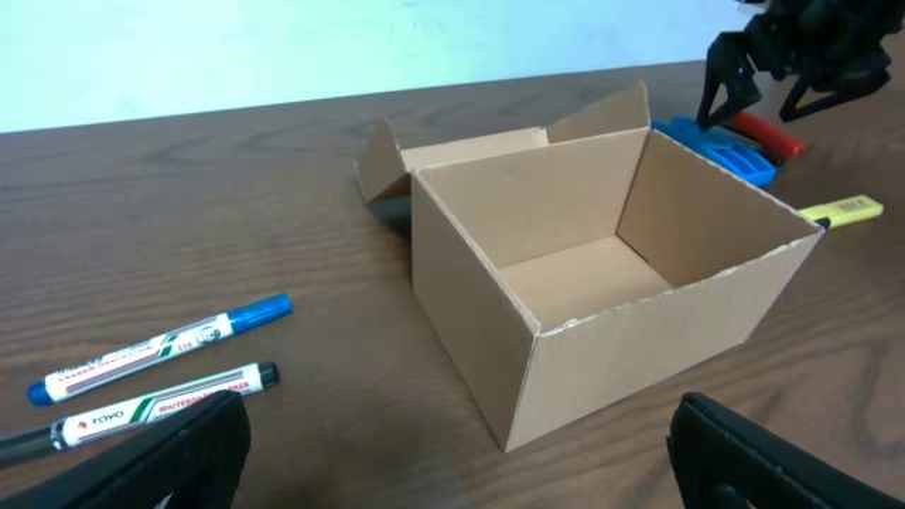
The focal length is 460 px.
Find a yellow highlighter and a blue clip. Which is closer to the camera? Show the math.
Yellow highlighter: pixel (840, 212), depth: about 42.2 cm
Blue clip: pixel (724, 149), depth: about 48.3 cm
Depths: 42.2 < 48.3
Closer to the camera: yellow highlighter
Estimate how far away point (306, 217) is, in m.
0.392
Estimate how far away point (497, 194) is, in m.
0.311
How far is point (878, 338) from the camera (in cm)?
32.3
